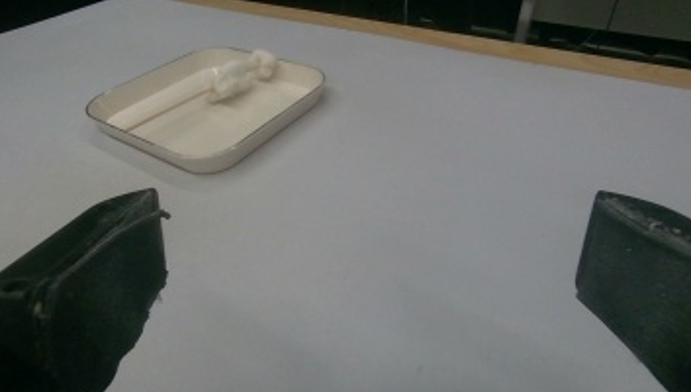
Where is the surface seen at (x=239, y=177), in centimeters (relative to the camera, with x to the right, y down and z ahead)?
(-6.9, -1.2, 27.6)

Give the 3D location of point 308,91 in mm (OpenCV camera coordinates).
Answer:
(-32, -88, 353)

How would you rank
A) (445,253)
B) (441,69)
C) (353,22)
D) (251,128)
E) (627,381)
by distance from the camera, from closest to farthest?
(627,381) → (445,253) → (251,128) → (441,69) → (353,22)

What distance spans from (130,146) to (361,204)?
7.04 inches

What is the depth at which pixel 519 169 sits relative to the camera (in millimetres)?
275

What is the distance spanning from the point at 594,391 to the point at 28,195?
1.071 feet

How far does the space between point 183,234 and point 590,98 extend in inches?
12.57

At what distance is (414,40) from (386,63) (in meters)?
0.11

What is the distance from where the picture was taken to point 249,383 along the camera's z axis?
0.17 metres

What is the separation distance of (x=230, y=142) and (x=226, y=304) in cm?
14.0

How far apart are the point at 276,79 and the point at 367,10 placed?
5.051ft

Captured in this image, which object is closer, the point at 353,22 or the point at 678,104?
the point at 678,104

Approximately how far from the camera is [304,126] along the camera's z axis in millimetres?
321

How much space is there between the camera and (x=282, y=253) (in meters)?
0.23

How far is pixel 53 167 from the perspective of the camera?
28.9 centimetres

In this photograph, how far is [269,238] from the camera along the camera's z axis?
23.4cm

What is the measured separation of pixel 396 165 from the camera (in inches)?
11.05

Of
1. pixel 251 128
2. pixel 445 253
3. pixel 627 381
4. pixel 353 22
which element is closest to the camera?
pixel 627 381

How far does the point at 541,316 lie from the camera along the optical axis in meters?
0.19

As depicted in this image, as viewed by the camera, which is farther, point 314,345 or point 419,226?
point 419,226

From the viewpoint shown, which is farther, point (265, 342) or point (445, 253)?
point (445, 253)

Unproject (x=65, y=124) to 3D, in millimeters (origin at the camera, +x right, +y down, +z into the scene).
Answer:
(-229, -58, 334)

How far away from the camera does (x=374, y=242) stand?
0.23m
